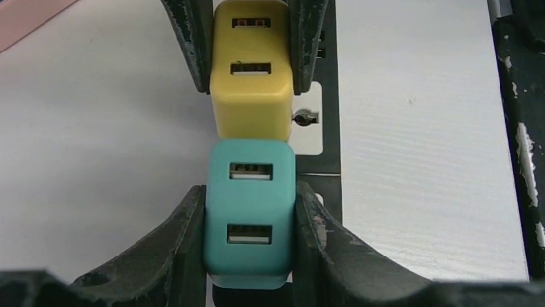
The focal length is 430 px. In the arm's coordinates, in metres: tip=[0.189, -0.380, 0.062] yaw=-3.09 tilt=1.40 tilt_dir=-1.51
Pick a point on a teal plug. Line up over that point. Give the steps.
Teal plug: at (251, 181)
Where the gripper would land: (251, 192)
Gap right in the image ≈ 0.001 m
Gap up in the image ≈ -0.008 m, after correcting for the viewing angle (in raw pixels, the point is above the landing spot)
Image right, in the arm's axes = (cos(yaw), sin(yaw)) = (cos(-3.09), sin(-3.09)) = (-0.999, -0.052)
Image up, in the arm's axes = (-sin(yaw), cos(yaw)) = (0.052, -0.999)
Move = gap right · image right + gap up · image up = 0.001 · (-0.999, -0.052) + (-0.008) · (0.052, -0.999) = (-0.001, 0.008) m
Target = tip + move = (0.189, -0.380) + (-0.001, 0.008) = (0.188, -0.372) m
Length of the move = √((-0.001)² + 0.008²) = 0.008 m
Lined up to begin with (within 0.02 m)? 0.008 < 0.02, so yes
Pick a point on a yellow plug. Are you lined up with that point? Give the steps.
Yellow plug: at (251, 85)
Where the gripper would land: (251, 192)
Gap right in the image ≈ 0.001 m
Gap up in the image ≈ 0.020 m
Image right, in the arm's axes = (cos(yaw), sin(yaw)) = (cos(-3.09), sin(-3.09)) = (-0.999, -0.052)
Image up, in the arm's axes = (-sin(yaw), cos(yaw)) = (0.052, -0.999)
Move = gap right · image right + gap up · image up = 0.001 · (-0.999, -0.052) + 0.020 · (0.052, -0.999) = (0.000, -0.020) m
Target = tip + move = (0.189, -0.380) + (0.000, -0.020) = (0.189, -0.400) m
Length of the move = √(0.000² + (-0.020)²) = 0.02000 m
Lined up (within 0.02 m)? 0.02000 ≥ 0.02, so no
